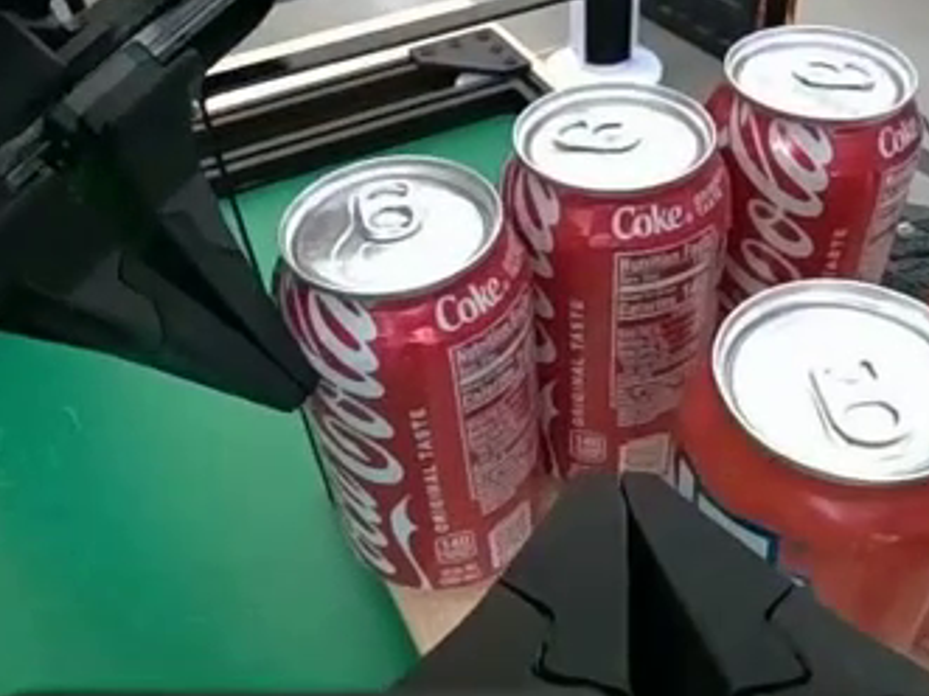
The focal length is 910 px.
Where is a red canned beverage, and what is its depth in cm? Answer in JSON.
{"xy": [399, 282], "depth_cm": 20.6}
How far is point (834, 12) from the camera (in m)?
2.56
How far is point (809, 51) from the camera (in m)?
0.27
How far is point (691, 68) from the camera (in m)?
2.31
